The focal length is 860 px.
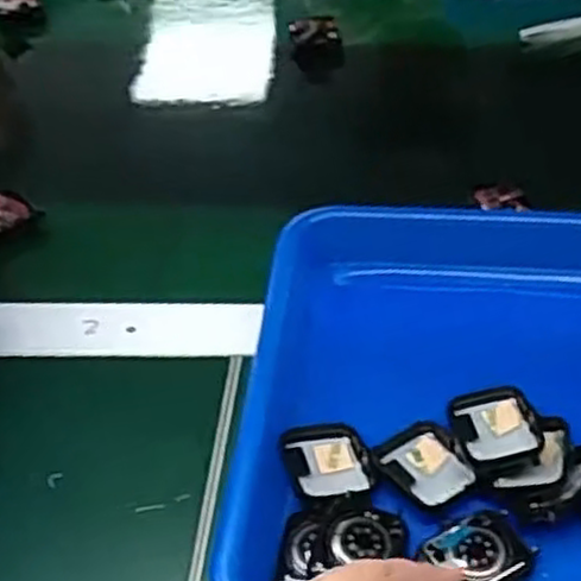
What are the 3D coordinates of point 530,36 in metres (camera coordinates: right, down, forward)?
(0.188, -0.195, 0.686)

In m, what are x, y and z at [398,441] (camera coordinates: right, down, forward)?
(0.048, 0.068, 0.381)

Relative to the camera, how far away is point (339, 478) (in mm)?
372

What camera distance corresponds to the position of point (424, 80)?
1.135 meters

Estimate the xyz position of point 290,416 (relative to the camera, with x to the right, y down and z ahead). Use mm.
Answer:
(0, 59, 402)

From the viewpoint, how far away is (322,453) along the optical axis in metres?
0.385

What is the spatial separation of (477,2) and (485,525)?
570 mm

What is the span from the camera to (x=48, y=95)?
1.479 meters

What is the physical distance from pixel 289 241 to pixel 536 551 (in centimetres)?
20.4

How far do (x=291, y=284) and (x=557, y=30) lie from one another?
380mm

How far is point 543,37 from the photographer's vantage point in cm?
69.2

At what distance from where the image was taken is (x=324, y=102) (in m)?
1.075

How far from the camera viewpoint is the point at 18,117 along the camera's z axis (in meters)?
1.462

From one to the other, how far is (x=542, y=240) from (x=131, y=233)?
26.2 centimetres

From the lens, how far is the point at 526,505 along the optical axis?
0.346m

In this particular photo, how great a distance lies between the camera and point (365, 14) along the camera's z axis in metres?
1.030

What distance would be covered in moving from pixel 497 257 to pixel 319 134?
24.50 inches

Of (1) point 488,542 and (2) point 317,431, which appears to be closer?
(1) point 488,542

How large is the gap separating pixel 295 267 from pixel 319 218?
3.5cm
